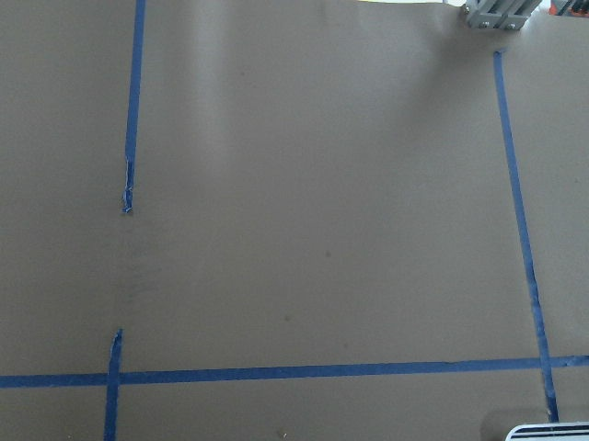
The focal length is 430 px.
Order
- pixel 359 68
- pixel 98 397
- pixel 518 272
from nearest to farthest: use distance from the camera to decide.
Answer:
pixel 98 397 → pixel 518 272 → pixel 359 68

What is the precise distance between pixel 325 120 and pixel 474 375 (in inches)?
11.46

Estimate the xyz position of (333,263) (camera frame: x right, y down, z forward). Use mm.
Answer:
(38, 39, 415)

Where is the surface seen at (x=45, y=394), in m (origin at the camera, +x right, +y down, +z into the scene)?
(-0.211, 0.145, 0.360)

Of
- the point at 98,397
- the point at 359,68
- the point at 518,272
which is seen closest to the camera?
the point at 98,397

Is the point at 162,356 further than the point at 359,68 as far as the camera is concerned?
No

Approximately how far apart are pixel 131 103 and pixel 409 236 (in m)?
0.31

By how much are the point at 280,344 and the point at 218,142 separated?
0.21 metres

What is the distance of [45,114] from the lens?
0.42 m

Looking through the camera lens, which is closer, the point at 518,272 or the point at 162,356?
the point at 162,356

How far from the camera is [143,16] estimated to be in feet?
1.50

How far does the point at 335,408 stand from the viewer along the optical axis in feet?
1.26

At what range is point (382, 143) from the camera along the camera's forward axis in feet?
1.48

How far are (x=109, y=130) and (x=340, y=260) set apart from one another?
0.854 ft

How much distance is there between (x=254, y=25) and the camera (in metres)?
0.47

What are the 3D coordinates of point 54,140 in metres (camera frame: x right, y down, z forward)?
(-0.232, -0.080, 0.413)

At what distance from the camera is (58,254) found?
0.39m

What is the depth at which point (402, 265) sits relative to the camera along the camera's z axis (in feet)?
1.39

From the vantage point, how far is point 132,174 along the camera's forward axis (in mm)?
414

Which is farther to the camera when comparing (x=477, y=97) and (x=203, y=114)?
(x=477, y=97)

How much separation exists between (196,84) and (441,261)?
309mm

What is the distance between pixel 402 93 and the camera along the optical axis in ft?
1.54

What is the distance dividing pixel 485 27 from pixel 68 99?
0.46 metres
